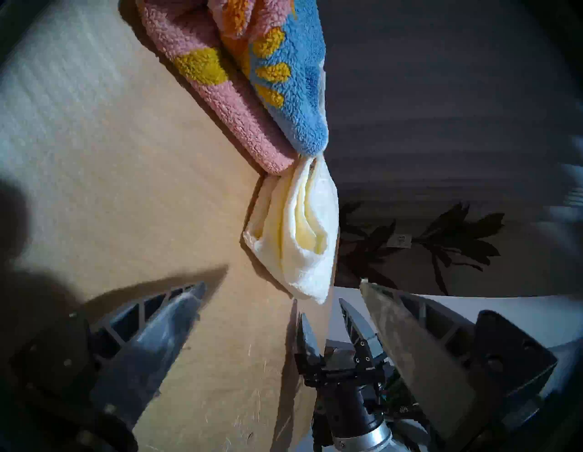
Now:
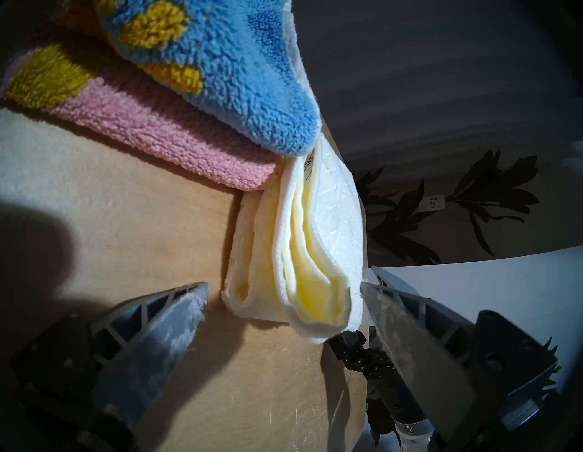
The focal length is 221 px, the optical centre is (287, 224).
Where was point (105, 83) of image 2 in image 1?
[232, 85]
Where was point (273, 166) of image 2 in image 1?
[292, 161]
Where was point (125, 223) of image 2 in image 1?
[210, 165]
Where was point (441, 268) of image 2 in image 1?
hidden
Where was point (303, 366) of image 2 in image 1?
[276, 325]
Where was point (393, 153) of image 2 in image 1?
[372, 191]
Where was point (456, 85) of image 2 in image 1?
[438, 140]
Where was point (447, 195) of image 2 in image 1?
[414, 236]
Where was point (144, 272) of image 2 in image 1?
[212, 197]
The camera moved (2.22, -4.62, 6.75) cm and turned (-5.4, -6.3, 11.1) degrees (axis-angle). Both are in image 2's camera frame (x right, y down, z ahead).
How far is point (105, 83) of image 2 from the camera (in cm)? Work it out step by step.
In image 1: (232, 85)
Lens distortion: too large to triangulate
Estimated depth ≈ 5.9 cm
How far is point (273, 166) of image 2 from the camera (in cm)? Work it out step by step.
In image 1: (292, 161)
Lens distortion: small
Corrected for the turn = (292, 161) rotated by (5.4, 6.3, -11.1) degrees = (302, 135)
Disparity in y = 135 - 166 = -31 px
Pixels from centre = 135 - 224 = -89 px
Depth = (focal length · move down - pixels from centre · move ahead) / disparity = (221 · (-4.62) - (-89) · 6.75) / (-31) = (-1021.02 - (-600.75)) / (-31) = -420.27 / (-31) = 13.6 cm
